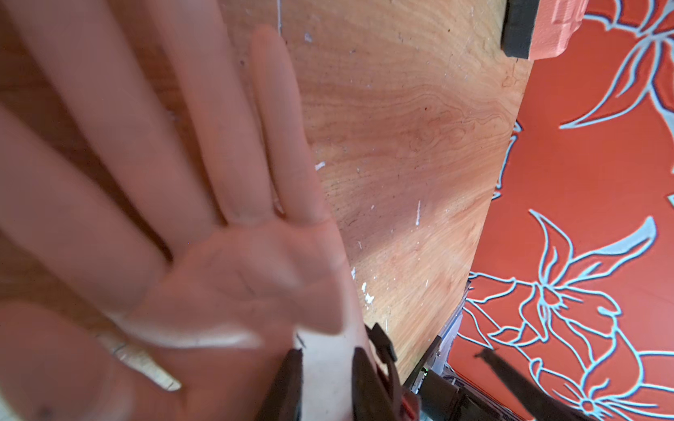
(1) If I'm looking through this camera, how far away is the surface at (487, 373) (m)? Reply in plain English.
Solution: The depth of the surface at (487, 373) is 0.787 meters.
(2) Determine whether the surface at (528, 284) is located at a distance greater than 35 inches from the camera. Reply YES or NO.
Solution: NO
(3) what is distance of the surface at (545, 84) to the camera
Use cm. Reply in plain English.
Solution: From the viewpoint of this photo, the surface at (545, 84) is 55.8 centimeters away.
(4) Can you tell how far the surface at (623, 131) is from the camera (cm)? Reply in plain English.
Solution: From the viewpoint of this photo, the surface at (623, 131) is 51.2 centimeters away.
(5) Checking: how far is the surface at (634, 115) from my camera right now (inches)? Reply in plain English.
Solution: The range from the camera to the surface at (634, 115) is 19.6 inches.
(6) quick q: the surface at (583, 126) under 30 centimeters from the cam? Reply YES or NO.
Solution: NO
